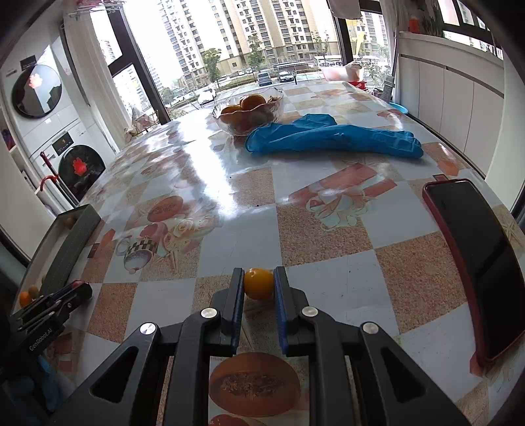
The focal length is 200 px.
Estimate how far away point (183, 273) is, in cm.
15.3
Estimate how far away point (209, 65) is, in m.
2.517
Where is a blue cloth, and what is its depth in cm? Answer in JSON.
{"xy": [310, 132], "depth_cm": 20.8}
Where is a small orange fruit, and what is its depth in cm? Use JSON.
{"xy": [258, 280], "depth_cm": 11.1}
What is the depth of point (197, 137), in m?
0.369
